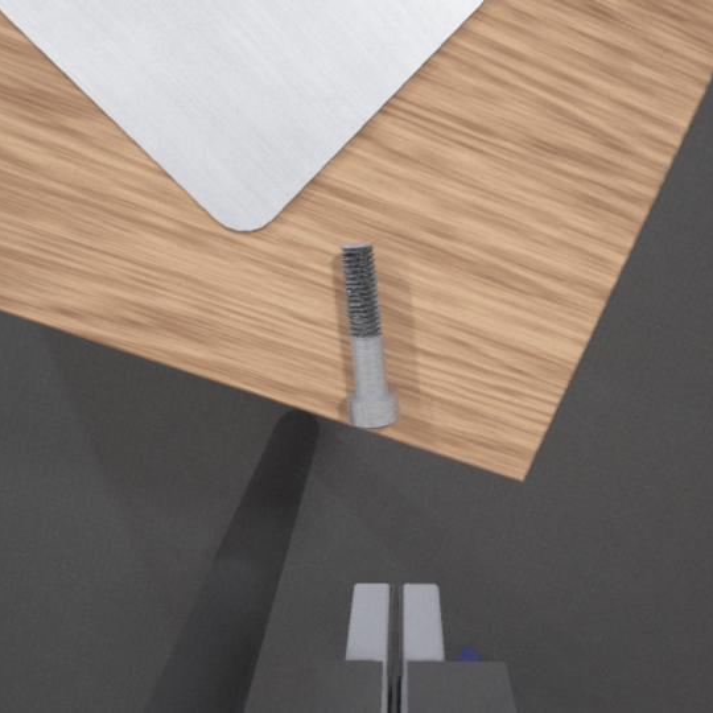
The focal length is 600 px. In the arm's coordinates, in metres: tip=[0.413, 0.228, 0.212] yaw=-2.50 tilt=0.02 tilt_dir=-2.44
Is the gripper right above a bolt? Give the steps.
Bolt: at (366, 342)
Spot straight below the gripper: (391, 382)
Error right in the image ≈ -0.012 m
Error up in the image ≈ 0.025 m
Image right, in the arm's axes = (cos(yaw), sin(yaw)) = (cos(-2.50), sin(-2.50)) = (-0.801, -0.598)
Image up, in the arm's axes = (-sin(yaw), cos(yaw)) = (0.598, -0.801)
Move = error right × image right + error up × image up = -0.012 × (-0.801, -0.598) + 0.025 × (0.598, -0.801) = (0.025, -0.013) m
New position = tip + move = (0.413, 0.228) + (0.025, -0.013) = (0.438, 0.215) m
Length of the move = √(0.025² + (-0.013)²) = 0.028 m
Lined up (within 0.02 m)? 0.028 ≥ 0.02, so no
